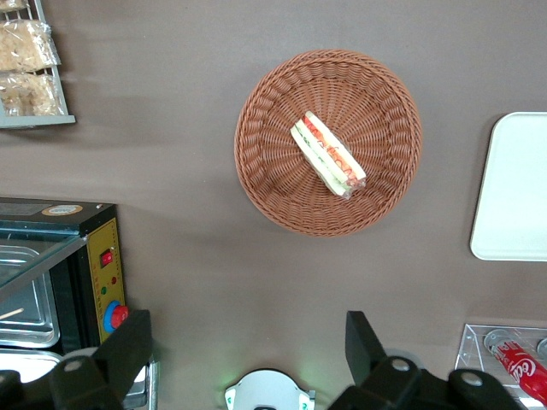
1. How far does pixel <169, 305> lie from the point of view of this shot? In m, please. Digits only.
0.684
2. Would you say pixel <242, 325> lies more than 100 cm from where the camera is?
Nope.
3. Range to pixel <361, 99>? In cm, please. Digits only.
53.4
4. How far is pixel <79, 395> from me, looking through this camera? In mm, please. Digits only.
88
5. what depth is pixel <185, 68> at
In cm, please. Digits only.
54.3
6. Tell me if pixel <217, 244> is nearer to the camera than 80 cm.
Yep.
